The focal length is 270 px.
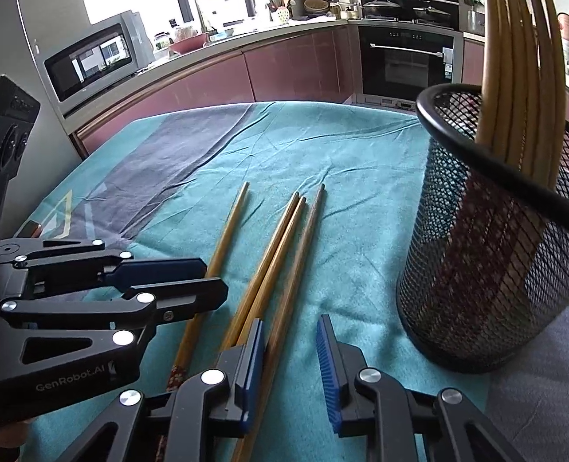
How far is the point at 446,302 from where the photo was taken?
86mm

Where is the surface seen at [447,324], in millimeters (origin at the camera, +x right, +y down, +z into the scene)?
(64, 35, 88)

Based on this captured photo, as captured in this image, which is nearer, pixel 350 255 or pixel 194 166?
pixel 350 255

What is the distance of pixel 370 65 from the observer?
6.198 feet

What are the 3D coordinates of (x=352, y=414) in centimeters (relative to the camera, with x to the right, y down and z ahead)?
(1.9, 5.1, 6.2)

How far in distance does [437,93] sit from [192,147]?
0.27 m

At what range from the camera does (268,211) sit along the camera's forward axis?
0.622ft

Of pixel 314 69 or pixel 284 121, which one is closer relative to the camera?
pixel 284 121

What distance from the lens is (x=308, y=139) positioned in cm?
25.3

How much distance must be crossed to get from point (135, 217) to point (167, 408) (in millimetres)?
198

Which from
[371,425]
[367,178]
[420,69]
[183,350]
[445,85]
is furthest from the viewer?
[420,69]

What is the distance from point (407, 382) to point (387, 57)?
92.76 inches

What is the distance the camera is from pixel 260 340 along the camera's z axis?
0.326 feet

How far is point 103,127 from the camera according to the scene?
557 millimetres

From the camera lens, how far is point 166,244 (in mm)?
185

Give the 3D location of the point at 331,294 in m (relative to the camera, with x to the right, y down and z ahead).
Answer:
(0.024, 0.032, 0.136)

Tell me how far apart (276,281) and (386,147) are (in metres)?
0.16

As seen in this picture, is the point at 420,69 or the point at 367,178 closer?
the point at 367,178

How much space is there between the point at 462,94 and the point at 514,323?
8.8 cm

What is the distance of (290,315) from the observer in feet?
0.43

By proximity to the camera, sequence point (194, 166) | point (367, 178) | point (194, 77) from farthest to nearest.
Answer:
point (194, 77) → point (194, 166) → point (367, 178)

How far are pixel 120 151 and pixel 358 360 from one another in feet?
1.40

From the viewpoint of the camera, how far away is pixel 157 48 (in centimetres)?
109.9
